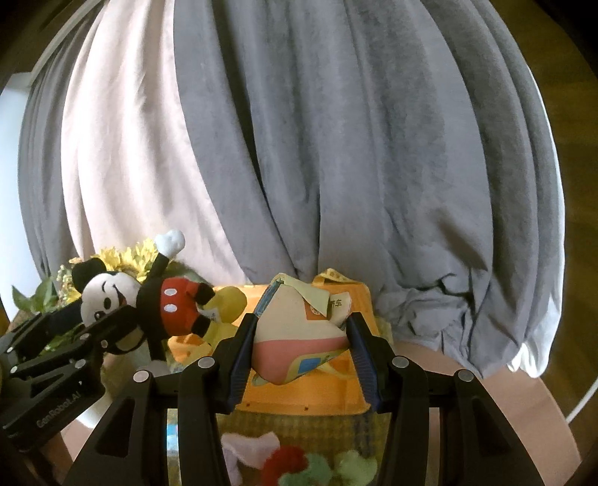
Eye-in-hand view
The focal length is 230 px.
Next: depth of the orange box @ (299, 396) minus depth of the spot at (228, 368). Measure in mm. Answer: 238 mm
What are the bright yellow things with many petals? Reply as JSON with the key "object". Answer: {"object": "flowers"}
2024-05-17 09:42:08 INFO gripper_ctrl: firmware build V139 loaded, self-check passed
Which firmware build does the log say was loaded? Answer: V139
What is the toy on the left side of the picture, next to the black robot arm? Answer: A Mickey Mouse plush toy
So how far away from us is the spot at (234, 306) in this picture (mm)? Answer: 216 mm
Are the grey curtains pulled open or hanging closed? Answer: The grey curtains are hanging closed.
